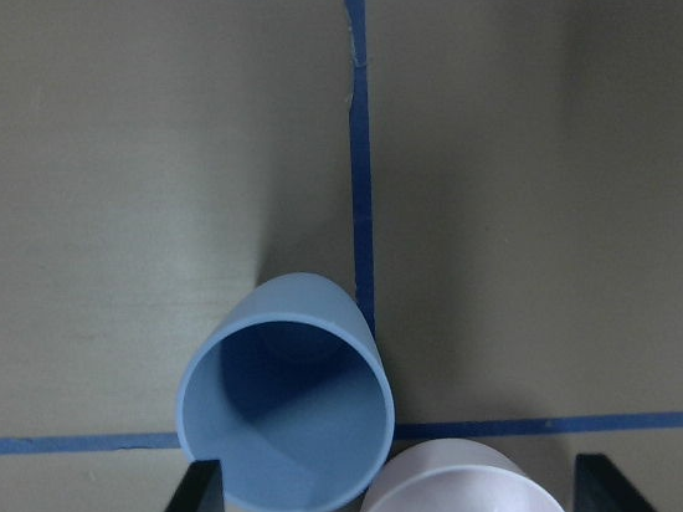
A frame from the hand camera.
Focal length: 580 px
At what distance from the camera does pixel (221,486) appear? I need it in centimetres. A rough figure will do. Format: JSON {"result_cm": 14}
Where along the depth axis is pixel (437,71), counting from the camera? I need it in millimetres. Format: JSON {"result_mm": 279}
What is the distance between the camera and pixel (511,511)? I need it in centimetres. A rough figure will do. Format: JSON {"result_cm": 32}
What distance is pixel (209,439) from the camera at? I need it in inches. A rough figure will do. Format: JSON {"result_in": 9}
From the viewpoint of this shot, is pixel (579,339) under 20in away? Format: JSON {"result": true}
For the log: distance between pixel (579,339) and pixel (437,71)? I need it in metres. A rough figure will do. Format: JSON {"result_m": 0.16}
